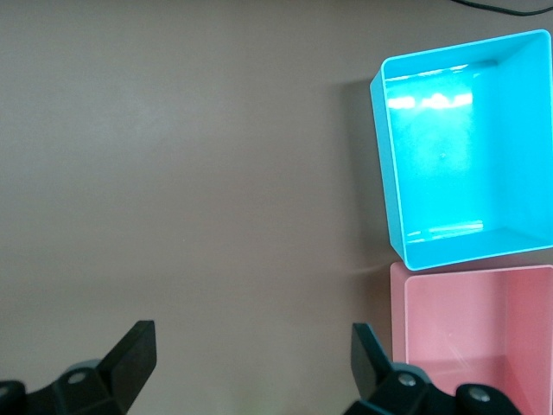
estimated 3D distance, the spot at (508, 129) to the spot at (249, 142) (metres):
0.440
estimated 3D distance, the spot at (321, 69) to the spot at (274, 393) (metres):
0.613
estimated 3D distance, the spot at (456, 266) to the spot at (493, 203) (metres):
0.155
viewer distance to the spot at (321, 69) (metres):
0.567
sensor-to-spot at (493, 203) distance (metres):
0.596
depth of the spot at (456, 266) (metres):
0.537
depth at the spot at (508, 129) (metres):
0.559
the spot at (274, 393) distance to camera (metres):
0.655
